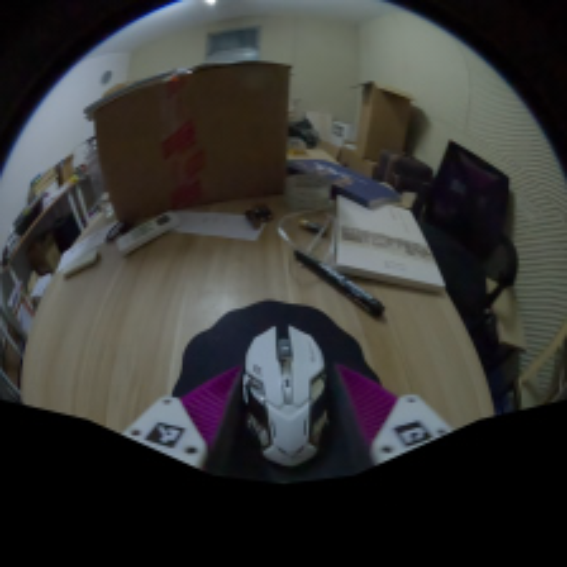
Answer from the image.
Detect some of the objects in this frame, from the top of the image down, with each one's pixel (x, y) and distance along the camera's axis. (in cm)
1. cardboard box: [383, 112], 133.3 cm
2. cardboard box: [175, 140], 32.0 cm
3. cardboard box: [350, 158], 197.7 cm
4. blue book: [348, 183], 47.5 cm
5. white remote control: [163, 224], 36.1 cm
6. white paper sheet: [206, 224], 38.5 cm
7. white book: [383, 244], 32.6 cm
8. black marker pen: [342, 284], 26.8 cm

